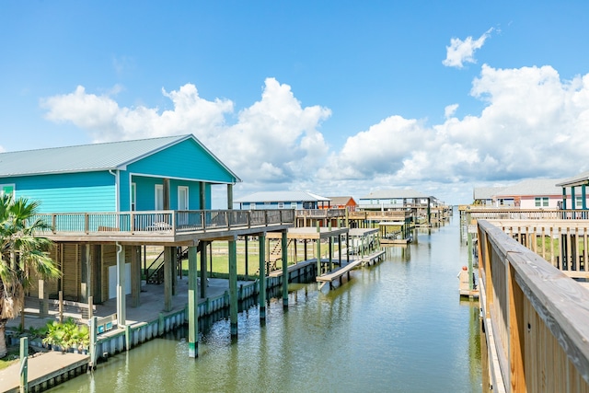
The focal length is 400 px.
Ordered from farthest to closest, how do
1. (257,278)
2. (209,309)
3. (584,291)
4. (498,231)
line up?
1. (257,278)
2. (209,309)
3. (498,231)
4. (584,291)

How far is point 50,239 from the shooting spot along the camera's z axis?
16.4 meters

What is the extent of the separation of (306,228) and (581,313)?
3288 centimetres

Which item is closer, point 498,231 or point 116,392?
point 498,231

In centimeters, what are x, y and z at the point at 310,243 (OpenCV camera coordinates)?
(207, 604, 5134)

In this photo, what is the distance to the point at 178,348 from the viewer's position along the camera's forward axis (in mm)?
16516

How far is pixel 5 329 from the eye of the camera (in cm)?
1585

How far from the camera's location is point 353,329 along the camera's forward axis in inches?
757

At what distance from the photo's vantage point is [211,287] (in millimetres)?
24250

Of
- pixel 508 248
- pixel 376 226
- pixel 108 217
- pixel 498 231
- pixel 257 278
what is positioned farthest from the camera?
pixel 376 226

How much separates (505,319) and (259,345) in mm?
14453

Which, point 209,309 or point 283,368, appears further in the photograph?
point 209,309

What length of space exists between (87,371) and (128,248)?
7.68 meters

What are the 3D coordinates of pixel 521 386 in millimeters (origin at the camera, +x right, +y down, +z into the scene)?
(1759, 1470, 3094)

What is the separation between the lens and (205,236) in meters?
16.2

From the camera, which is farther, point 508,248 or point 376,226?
point 376,226

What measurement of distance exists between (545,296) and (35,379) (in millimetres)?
14732

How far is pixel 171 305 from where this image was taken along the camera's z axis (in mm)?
19250

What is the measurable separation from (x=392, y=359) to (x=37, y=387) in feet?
39.9

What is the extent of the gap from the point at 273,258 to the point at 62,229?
21.6 m

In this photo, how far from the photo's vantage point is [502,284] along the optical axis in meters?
4.14

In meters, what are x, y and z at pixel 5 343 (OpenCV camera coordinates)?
(-10.67, 5.45, 14.76)

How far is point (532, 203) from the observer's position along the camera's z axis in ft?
182
